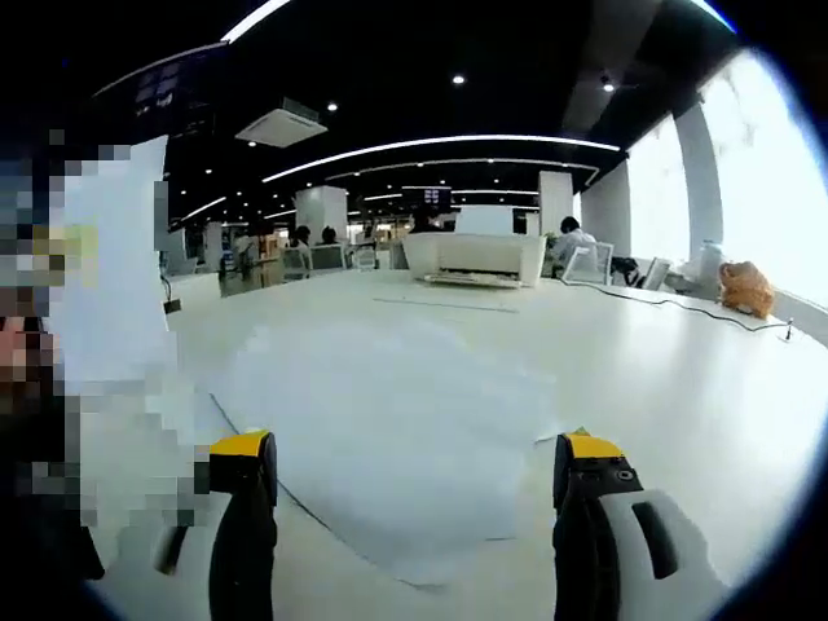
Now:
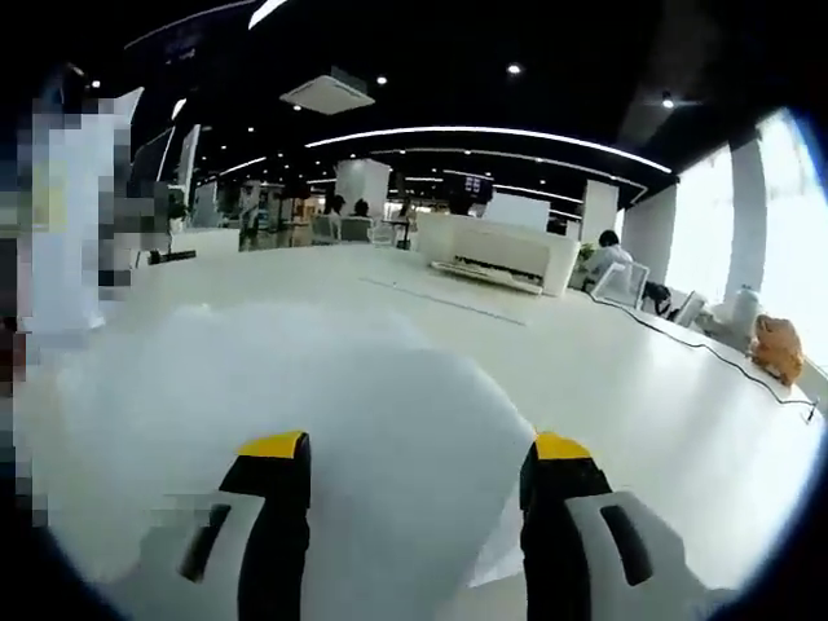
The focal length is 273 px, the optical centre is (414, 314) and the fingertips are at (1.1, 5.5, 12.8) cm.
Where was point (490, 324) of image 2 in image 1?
[491, 316]
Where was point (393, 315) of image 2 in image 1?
[408, 325]
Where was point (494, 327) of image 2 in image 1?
[495, 318]
